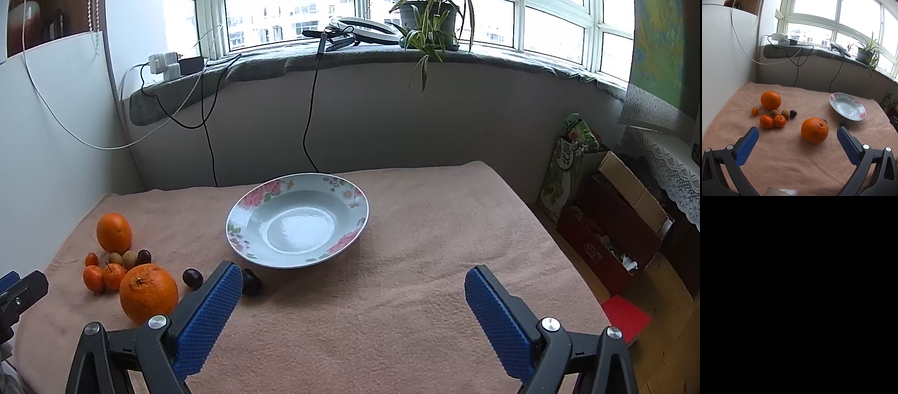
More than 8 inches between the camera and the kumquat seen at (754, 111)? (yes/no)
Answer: Yes.
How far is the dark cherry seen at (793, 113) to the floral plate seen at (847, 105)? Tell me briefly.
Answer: Close to 10.3 inches.
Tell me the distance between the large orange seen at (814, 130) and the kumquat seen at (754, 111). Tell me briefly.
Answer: Straight line: 7.9 inches.
